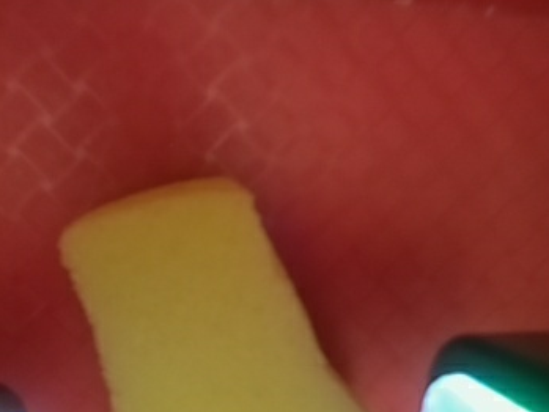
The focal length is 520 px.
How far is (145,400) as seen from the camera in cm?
6.8

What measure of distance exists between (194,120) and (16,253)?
41 millimetres

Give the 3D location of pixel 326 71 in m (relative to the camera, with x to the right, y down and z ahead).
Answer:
(0.010, -0.025, 0.099)

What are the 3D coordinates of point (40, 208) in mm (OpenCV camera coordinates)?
(-42, 0, 91)

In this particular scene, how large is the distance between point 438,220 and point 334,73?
3.6 centimetres

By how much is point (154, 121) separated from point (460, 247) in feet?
0.217

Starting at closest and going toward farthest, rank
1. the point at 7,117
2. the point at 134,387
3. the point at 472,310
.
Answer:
the point at 134,387, the point at 7,117, the point at 472,310

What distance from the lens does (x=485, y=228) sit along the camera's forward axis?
0.359ft

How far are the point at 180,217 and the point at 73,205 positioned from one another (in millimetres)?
36

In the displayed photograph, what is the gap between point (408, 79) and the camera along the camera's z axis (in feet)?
0.336

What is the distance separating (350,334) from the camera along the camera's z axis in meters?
0.106

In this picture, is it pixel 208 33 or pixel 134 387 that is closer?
pixel 134 387

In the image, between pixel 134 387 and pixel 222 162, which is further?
pixel 222 162

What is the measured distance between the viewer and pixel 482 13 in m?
0.104

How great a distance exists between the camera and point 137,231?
6.5 cm

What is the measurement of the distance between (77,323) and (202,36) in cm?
5.8

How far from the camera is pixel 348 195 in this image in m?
0.103

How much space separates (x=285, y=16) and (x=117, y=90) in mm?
33

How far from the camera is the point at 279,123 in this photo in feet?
0.323

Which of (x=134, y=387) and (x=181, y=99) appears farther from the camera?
(x=181, y=99)

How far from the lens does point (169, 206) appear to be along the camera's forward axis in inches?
2.59

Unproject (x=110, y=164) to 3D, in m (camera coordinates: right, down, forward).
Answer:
(-0.030, -0.008, 0.093)

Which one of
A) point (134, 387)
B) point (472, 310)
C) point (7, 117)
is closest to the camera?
point (134, 387)
